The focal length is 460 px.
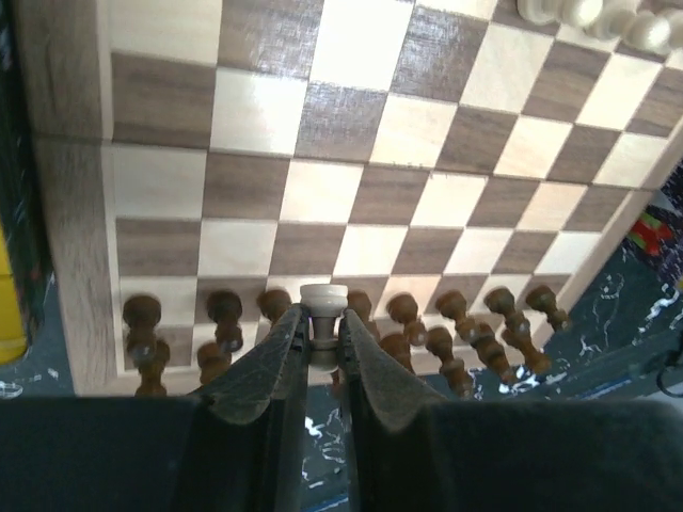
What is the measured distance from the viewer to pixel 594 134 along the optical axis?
0.692 feet

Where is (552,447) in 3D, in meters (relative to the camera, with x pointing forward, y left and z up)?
(0.031, -0.014, -0.013)

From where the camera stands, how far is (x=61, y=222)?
0.161 m

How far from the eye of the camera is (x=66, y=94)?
13.7cm

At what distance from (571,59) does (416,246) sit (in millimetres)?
99

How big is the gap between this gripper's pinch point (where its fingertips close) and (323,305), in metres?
0.012

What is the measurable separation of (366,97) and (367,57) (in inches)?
0.56

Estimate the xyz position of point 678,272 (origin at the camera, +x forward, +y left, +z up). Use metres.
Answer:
(0.257, -0.186, -0.009)

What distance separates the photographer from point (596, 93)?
0.646 ft

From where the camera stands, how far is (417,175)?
7.69 inches

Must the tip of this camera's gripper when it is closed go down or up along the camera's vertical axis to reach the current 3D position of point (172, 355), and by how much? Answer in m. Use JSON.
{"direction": "down", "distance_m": 0.029}

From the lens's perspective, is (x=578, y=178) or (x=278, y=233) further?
(x=578, y=178)

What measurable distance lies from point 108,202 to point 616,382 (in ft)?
1.608

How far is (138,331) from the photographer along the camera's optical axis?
191 mm

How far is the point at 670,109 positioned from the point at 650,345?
29.9cm

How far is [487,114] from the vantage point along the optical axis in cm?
18.7

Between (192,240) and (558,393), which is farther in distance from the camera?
(558,393)

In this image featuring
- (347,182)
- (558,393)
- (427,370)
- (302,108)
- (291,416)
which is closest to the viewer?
(291,416)

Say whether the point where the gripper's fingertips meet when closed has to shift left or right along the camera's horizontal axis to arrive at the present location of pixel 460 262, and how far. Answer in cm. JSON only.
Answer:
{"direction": "right", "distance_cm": 6.7}

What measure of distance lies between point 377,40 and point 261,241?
8.9cm

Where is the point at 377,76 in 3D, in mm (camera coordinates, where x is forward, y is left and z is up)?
(163, -13, 63)

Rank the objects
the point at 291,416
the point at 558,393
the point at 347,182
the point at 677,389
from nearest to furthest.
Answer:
the point at 291,416, the point at 347,182, the point at 558,393, the point at 677,389

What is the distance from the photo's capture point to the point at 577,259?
0.268 m

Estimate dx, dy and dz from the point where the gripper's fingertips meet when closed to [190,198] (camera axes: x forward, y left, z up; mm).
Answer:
(22, 50, 40)

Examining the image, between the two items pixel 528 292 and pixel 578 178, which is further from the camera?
pixel 528 292

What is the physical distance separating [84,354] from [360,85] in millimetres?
165

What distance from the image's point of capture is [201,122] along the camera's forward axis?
15.4 cm
